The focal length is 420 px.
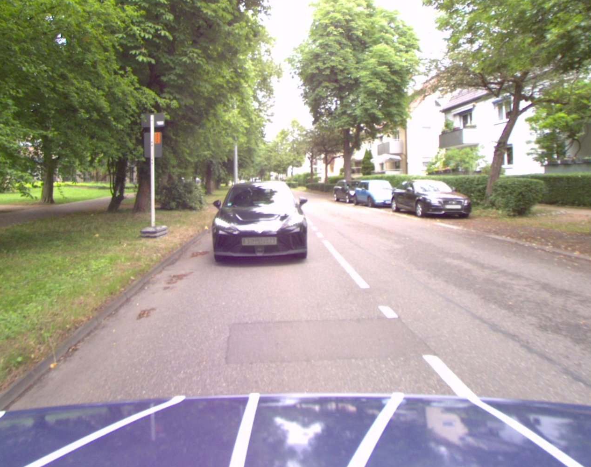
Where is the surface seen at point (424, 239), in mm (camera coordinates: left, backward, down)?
(-3259, -11483, 107)

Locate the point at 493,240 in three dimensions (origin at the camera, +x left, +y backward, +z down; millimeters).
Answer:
(-4879, -11287, 118)

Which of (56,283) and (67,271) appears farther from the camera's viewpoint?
(67,271)

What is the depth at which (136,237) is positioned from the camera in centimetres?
1076

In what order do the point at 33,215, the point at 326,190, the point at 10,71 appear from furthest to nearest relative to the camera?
the point at 326,190, the point at 33,215, the point at 10,71

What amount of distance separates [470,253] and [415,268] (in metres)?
2.25

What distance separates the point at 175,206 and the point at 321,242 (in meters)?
9.81

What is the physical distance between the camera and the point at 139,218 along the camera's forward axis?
13922mm

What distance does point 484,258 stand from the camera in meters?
8.94

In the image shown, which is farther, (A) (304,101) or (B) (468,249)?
(A) (304,101)

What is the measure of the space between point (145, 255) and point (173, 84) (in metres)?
4.48

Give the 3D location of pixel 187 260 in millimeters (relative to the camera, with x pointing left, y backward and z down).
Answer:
(2367, -9140, 568)

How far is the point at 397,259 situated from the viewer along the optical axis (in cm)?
883

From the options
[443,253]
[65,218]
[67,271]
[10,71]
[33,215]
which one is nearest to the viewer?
[10,71]

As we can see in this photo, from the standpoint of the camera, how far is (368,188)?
23.2m

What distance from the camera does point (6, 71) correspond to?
19.6 feet

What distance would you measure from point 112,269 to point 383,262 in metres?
5.04

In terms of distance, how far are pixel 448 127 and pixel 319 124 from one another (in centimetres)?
1177

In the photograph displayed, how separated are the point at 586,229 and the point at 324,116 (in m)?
30.1

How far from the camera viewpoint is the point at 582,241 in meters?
11.5

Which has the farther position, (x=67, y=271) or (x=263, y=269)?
(x=263, y=269)

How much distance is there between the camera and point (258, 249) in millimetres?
7756

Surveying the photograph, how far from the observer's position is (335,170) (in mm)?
67425
